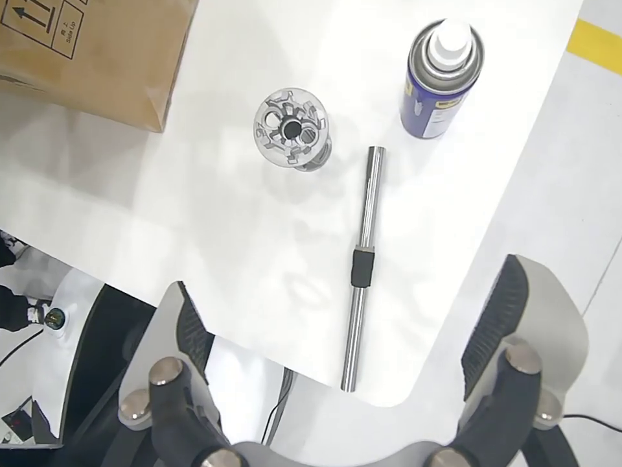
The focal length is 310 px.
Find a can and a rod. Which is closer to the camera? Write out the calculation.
Can: pixel (441, 80), depth ≈ 18.3 cm
Rod: pixel (365, 241), depth ≈ 28.9 cm
Depths: 18.3 < 28.9
Closer: can
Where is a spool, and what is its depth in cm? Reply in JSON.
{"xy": [290, 128], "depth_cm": 23.2}
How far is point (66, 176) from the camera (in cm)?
32.5
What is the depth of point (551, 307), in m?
0.09
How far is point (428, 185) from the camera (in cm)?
28.4
